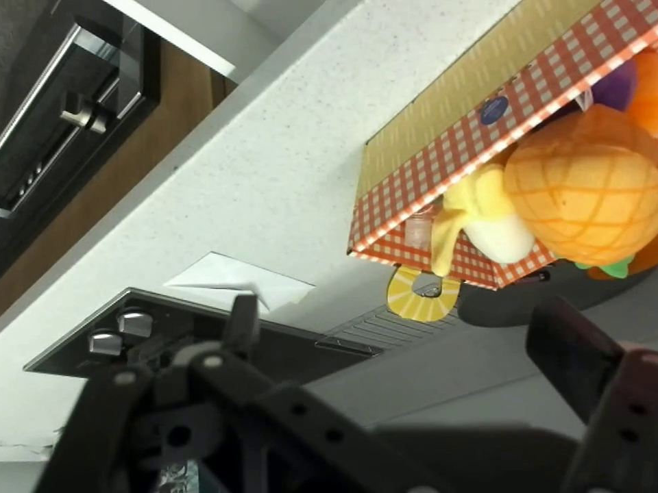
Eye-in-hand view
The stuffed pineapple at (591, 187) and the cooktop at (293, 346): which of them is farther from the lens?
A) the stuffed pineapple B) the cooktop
B) the cooktop
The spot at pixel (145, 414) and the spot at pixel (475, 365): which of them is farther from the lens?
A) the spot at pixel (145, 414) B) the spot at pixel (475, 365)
B) the spot at pixel (475, 365)
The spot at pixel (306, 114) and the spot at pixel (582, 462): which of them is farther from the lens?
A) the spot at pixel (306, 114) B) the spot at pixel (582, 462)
A) the spot at pixel (306, 114)
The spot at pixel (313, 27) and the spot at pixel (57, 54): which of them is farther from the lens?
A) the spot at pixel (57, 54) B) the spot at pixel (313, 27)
A) the spot at pixel (57, 54)
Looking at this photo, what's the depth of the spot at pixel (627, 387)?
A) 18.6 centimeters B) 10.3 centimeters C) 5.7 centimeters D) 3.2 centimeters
B) 10.3 centimeters
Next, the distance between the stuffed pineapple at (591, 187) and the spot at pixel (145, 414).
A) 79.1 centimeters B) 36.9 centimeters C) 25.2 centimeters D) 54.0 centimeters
C) 25.2 centimeters
